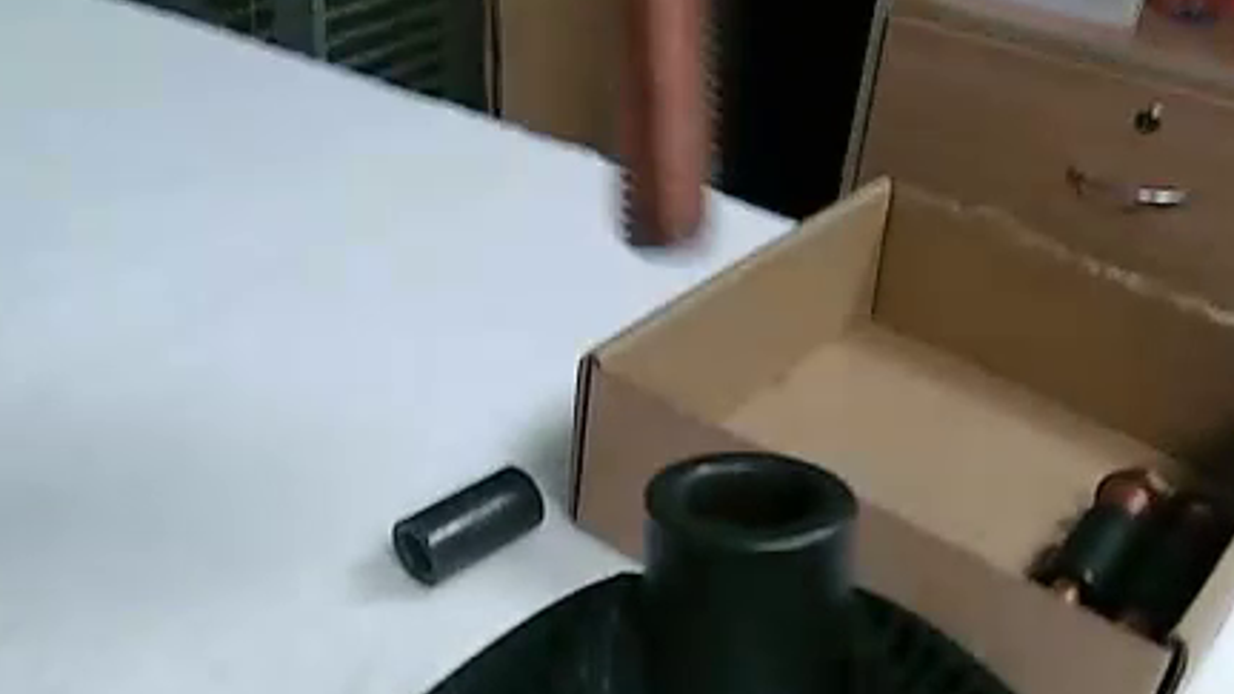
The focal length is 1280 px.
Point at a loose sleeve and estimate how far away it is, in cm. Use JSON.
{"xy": [467, 524], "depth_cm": 30.4}
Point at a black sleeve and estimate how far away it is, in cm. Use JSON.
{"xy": [749, 595], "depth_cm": 12.0}
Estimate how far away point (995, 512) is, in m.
0.362
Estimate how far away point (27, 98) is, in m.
0.490
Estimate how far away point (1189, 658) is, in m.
0.257
